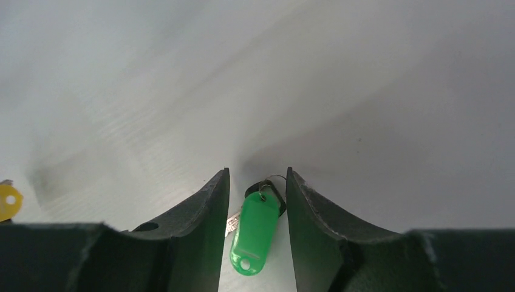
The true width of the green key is 0.8 inches.
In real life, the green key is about 2.0 inches long.
